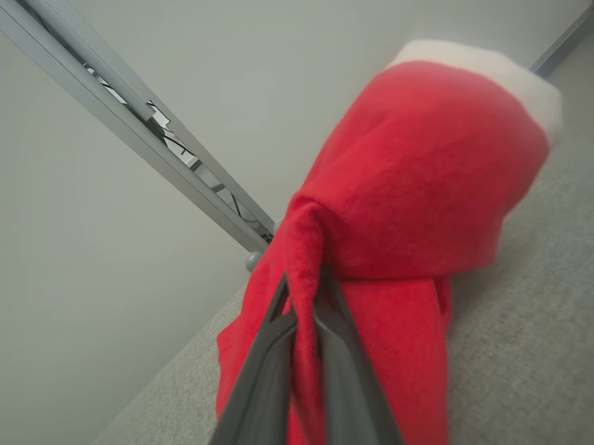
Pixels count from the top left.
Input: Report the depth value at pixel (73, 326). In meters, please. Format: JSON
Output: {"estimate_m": 0.446}
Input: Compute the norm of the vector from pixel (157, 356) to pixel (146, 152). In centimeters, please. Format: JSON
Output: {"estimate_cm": 33.7}
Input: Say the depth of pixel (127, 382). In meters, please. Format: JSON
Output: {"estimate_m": 0.505}
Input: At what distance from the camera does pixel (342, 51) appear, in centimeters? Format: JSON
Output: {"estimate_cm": 49.1}
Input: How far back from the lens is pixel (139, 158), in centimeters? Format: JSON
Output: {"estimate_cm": 42.4}
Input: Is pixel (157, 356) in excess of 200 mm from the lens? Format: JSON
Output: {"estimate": true}
